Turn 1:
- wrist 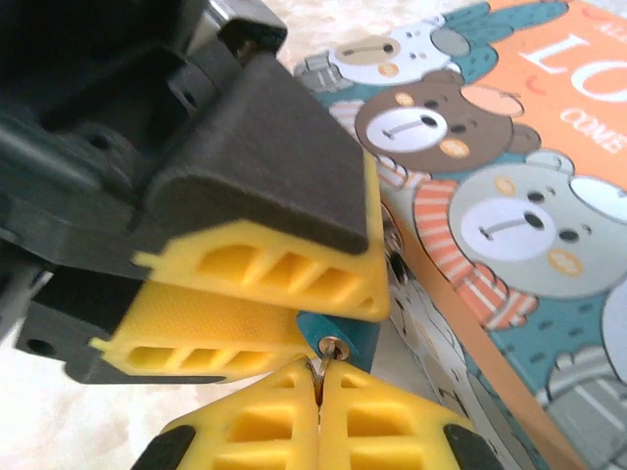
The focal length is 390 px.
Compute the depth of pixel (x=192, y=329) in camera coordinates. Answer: 3.4 inches
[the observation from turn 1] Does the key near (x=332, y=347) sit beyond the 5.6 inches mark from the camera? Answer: No
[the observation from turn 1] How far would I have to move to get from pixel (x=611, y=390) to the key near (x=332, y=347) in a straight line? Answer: 2.2 inches
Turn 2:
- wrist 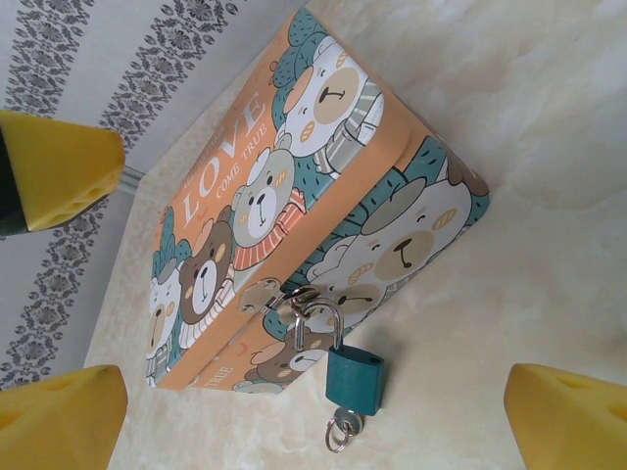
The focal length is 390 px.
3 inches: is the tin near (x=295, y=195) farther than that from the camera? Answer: Yes
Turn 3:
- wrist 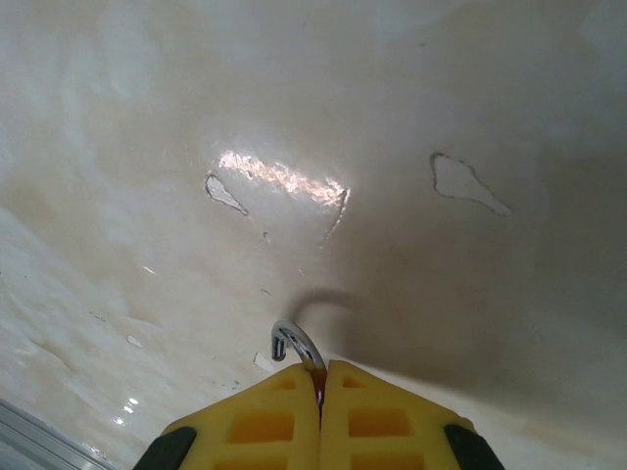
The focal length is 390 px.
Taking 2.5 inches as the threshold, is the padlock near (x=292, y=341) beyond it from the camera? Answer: Yes
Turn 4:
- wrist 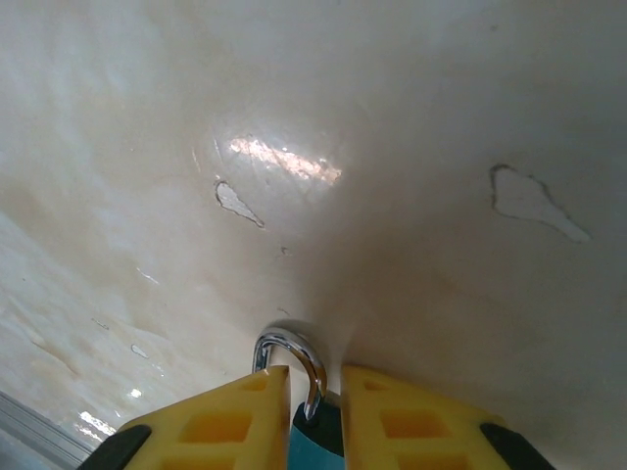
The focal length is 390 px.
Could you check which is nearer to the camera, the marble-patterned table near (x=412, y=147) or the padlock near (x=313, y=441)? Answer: The marble-patterned table
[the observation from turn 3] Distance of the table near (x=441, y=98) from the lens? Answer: 2.5 inches
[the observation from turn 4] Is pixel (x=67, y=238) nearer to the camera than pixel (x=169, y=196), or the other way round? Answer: Pixel (x=169, y=196)
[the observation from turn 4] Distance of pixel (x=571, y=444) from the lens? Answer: 2.9 inches
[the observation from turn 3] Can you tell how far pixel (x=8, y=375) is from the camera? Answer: 8.1 inches
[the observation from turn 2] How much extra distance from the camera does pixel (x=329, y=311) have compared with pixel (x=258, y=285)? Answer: 1.1 inches
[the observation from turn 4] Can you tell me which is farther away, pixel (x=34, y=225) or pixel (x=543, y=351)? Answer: Pixel (x=34, y=225)
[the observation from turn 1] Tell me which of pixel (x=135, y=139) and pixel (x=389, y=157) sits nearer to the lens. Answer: Pixel (x=135, y=139)
